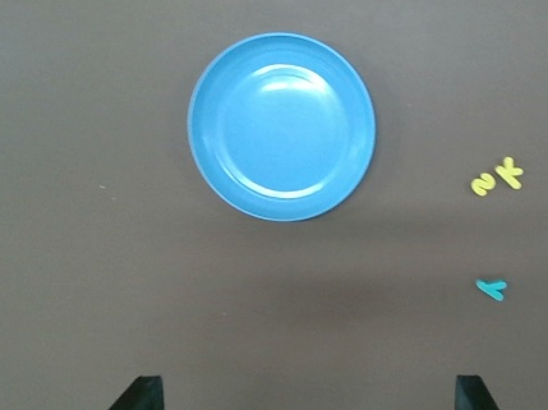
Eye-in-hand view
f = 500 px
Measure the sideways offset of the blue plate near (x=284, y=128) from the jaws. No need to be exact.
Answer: Left by 54 mm.
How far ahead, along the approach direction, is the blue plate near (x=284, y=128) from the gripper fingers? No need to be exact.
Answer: ~387 mm.
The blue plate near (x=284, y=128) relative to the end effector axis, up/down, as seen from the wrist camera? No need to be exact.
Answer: Up by 107 mm.
